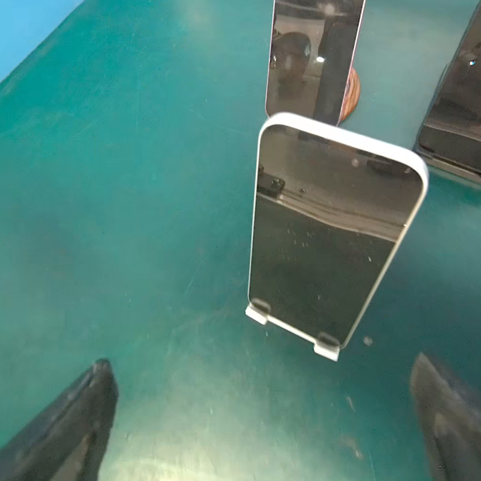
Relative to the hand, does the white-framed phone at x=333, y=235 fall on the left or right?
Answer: right
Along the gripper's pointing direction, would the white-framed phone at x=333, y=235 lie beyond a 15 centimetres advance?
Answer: no
